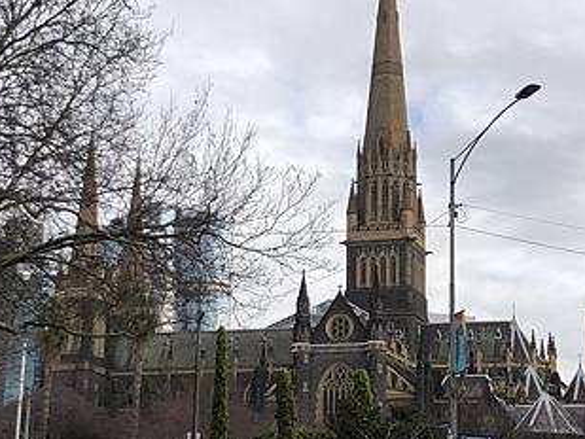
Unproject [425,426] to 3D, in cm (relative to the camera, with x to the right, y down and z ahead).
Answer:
(530, 829, 4284)

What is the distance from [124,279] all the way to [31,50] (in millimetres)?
5376

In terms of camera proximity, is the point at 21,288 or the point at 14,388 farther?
the point at 14,388

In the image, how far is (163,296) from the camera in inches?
920

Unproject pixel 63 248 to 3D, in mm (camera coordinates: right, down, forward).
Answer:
(-5056, 650, 23764)

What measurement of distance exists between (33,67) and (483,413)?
111ft

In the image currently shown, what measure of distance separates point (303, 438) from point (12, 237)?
33.7 m

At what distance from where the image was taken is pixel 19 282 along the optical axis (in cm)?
2571

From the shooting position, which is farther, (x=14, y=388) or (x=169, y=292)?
(x=14, y=388)

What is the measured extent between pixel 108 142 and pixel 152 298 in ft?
11.5

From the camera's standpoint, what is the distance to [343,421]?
45.7m

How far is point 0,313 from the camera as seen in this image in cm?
2816

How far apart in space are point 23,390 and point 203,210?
4248 cm

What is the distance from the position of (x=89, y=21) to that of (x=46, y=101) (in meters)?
2.12

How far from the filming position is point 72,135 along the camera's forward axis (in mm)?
22829

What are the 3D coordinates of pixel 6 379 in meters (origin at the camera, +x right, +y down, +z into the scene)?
(-17.96, 10.06, 67.51)

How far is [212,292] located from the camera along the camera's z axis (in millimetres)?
23011

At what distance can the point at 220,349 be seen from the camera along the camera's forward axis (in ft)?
243

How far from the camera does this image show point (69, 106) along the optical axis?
2294 cm
